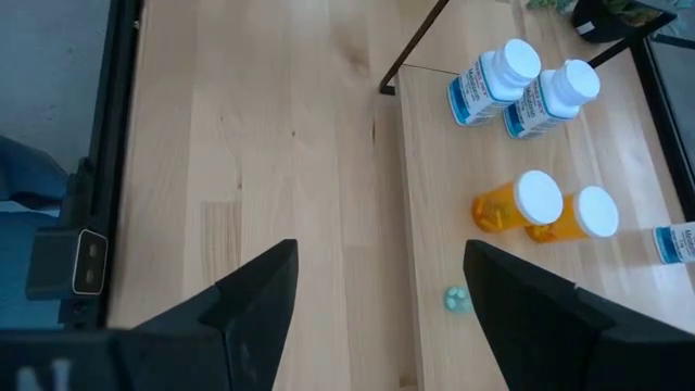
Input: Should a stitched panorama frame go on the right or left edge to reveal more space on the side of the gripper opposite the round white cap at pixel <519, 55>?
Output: left
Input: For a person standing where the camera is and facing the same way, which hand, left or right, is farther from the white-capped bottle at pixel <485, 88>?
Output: left
